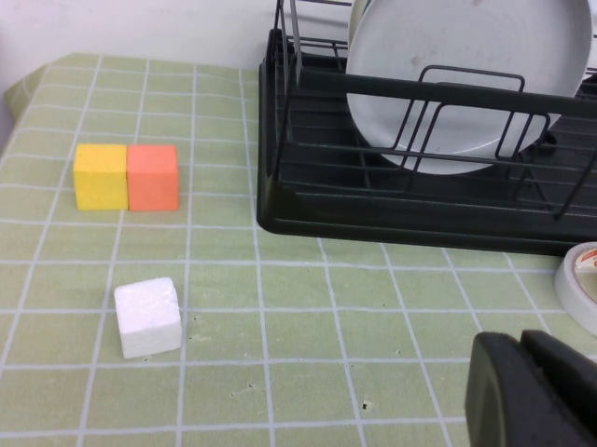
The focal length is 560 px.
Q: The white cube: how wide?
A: 4 cm
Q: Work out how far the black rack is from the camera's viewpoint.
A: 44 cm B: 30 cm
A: A
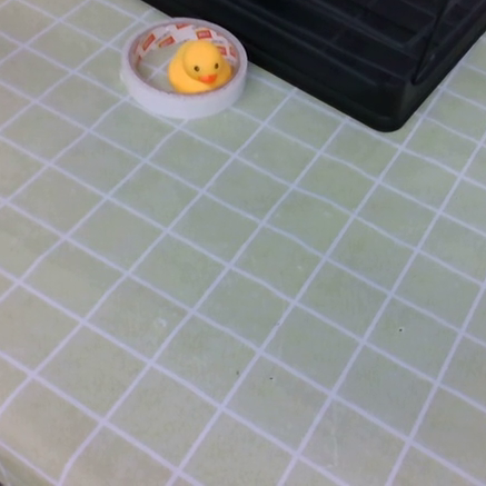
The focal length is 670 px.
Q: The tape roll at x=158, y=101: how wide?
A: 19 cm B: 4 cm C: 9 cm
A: C
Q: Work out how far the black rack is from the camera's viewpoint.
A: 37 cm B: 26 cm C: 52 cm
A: C
